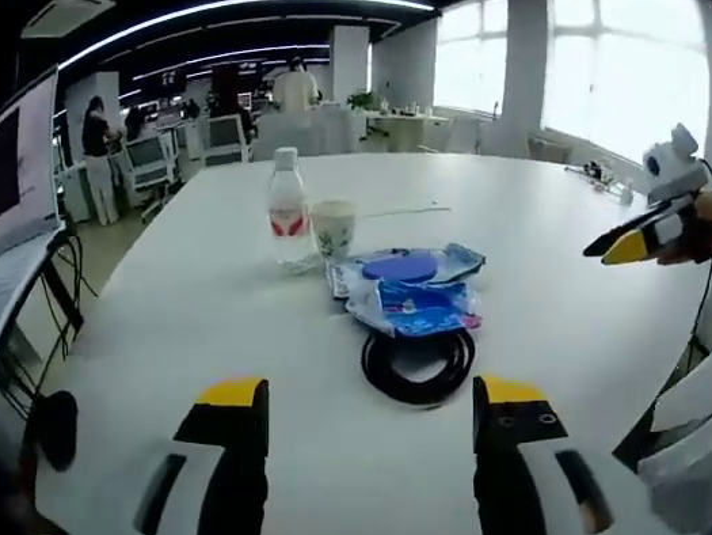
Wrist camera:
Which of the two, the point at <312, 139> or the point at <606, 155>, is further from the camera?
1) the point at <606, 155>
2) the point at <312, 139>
1)
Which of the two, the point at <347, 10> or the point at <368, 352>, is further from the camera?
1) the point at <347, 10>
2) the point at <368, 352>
1)
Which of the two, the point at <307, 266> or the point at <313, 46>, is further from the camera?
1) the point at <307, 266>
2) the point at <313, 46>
2)
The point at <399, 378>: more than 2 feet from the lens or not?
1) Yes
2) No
2)
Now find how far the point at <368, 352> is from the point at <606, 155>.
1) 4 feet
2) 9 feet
2)
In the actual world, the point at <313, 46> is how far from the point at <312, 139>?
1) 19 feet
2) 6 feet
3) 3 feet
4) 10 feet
1)
